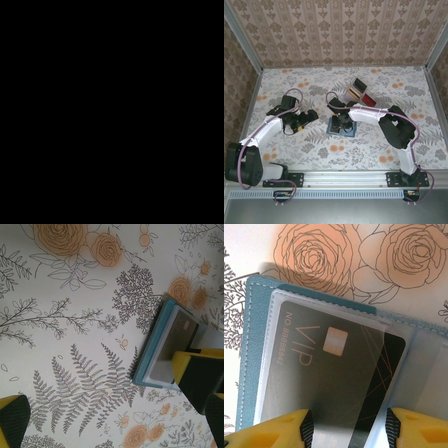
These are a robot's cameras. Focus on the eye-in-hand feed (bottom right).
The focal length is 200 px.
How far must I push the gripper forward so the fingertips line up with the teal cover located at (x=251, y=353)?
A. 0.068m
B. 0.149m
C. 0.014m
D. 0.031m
C
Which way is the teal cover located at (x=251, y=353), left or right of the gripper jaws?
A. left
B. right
A
